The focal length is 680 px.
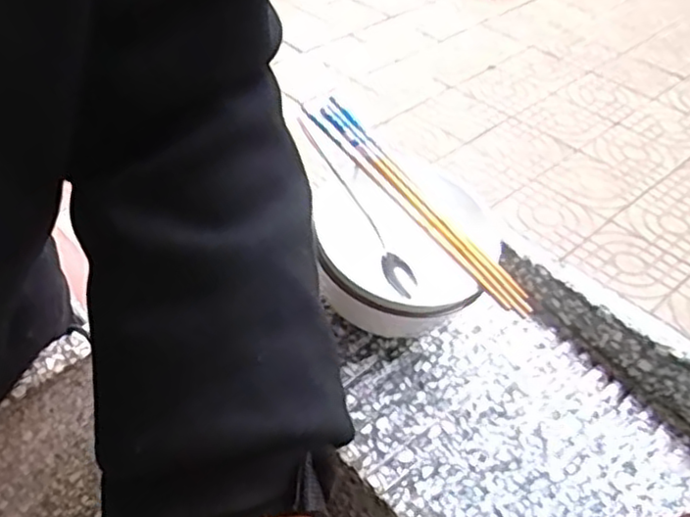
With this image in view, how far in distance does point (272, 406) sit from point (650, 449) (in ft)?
1.38

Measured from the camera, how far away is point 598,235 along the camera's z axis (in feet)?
6.75

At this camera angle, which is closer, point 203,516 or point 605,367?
point 203,516

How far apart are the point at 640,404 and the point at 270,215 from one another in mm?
433

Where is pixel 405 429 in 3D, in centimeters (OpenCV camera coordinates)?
(4.3, 12.8, 51.2)

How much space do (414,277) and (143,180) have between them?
336mm

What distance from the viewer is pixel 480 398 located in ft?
1.78

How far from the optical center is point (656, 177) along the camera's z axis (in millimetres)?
2229

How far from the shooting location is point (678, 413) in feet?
1.87

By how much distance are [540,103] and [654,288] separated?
803 mm

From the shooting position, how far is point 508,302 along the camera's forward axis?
19.29 inches

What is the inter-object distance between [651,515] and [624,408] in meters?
0.08

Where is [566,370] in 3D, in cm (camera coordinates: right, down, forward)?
(17.5, 9.3, 57.8)

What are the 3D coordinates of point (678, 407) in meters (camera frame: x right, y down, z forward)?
(0.257, 0.119, 0.569)

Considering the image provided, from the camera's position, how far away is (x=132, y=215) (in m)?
0.24

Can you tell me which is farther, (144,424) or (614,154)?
(614,154)

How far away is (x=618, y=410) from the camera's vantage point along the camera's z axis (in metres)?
0.56

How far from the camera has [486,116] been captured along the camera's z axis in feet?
7.75

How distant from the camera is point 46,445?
479 millimetres

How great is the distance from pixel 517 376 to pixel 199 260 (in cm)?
38.7

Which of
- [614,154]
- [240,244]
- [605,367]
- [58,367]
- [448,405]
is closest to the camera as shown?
[240,244]

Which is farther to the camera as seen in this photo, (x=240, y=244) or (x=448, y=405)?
(x=448, y=405)

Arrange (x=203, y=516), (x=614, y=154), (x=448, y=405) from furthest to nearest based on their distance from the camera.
(x=614, y=154)
(x=448, y=405)
(x=203, y=516)
